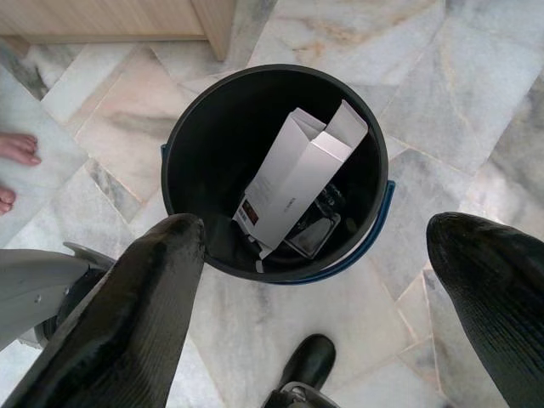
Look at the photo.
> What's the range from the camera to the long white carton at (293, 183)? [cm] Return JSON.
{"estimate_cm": 54}
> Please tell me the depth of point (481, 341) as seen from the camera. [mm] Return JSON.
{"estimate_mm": 78}
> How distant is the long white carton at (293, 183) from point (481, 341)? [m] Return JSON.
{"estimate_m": 0.46}
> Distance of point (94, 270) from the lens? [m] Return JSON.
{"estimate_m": 0.33}
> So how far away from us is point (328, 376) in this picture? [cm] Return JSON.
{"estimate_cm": 64}
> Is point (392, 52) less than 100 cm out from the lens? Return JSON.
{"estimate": true}
